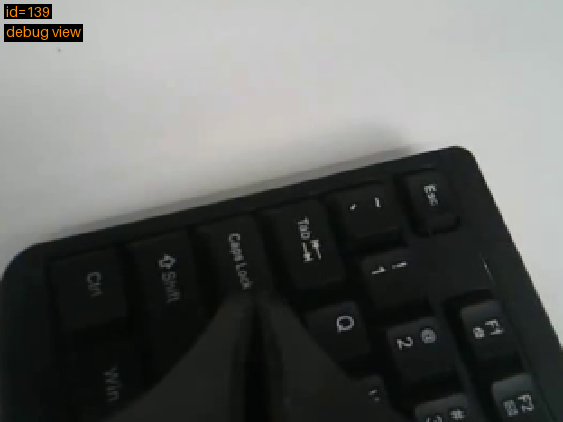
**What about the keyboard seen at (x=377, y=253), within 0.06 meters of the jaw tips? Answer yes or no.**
Yes.

